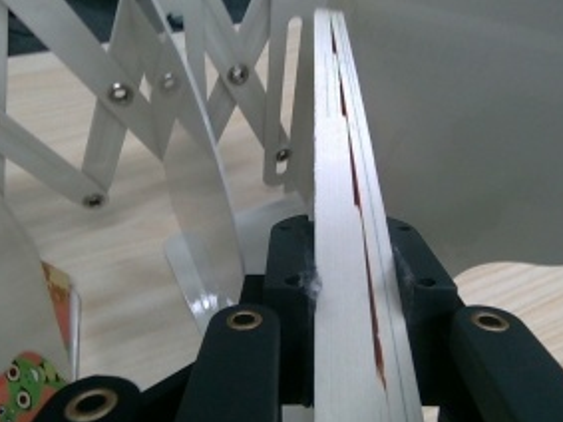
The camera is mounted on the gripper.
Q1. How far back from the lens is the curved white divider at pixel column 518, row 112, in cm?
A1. 11.4 cm

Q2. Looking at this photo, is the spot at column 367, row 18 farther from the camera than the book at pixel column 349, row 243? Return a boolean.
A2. True

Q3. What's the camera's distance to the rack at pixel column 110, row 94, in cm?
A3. 16.3 cm

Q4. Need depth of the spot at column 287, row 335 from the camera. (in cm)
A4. 7.8 cm

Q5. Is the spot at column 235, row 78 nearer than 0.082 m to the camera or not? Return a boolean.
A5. False

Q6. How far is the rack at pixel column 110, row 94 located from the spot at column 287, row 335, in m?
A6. 0.125 m

